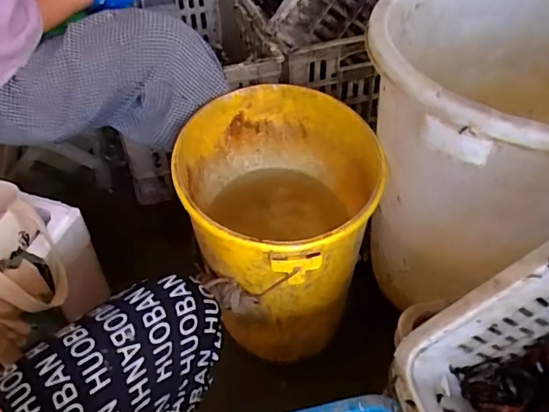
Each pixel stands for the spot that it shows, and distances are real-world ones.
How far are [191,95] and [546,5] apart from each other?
0.56 meters

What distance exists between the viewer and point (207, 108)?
31.03 inches

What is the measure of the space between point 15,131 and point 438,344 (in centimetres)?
76.6

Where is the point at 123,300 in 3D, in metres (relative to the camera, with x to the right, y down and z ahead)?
(-0.149, 0.094, 0.495)

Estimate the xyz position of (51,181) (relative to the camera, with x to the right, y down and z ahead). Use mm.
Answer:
(-539, -59, 1207)

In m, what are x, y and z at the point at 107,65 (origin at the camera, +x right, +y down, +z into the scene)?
(-0.251, -0.211, 0.749)

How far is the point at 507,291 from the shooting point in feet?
1.39

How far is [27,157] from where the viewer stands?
1.23 m

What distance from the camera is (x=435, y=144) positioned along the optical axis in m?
0.52

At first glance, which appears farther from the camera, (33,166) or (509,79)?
(33,166)

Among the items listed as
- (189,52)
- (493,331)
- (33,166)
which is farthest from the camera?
(33,166)

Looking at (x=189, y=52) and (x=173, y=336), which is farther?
(x=189, y=52)

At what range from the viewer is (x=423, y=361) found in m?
0.47

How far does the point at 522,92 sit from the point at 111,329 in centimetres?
73.9

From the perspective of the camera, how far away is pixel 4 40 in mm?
795

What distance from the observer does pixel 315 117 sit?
0.81m

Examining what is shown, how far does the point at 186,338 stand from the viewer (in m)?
0.48

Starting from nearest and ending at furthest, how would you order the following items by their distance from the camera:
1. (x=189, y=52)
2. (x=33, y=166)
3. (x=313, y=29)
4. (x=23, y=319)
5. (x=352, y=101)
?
(x=23, y=319)
(x=189, y=52)
(x=313, y=29)
(x=352, y=101)
(x=33, y=166)

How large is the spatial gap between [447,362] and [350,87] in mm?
664

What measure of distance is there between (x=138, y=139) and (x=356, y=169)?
0.39 meters

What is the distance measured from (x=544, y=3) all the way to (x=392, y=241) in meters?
0.42

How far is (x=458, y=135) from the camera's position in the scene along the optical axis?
505 mm

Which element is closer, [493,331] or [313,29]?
[493,331]
